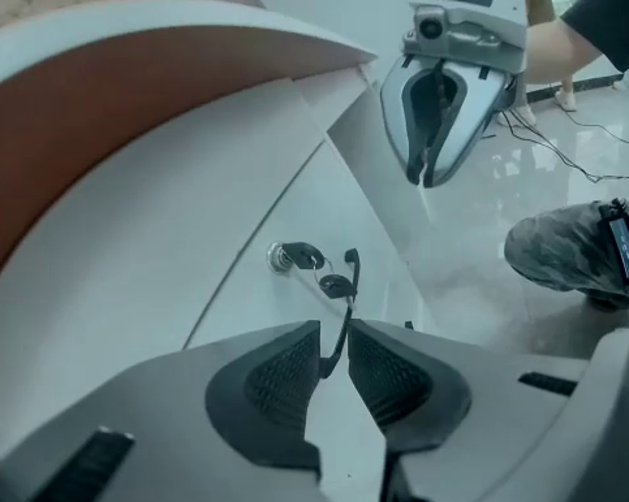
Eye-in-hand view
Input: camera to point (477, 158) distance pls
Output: 85.8 cm
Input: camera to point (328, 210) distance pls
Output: 20.5 cm
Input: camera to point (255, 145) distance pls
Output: 14.0 cm
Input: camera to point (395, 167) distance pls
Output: 69.9 cm
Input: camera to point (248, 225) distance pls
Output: 13.2 cm
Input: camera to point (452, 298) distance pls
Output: 57.9 cm
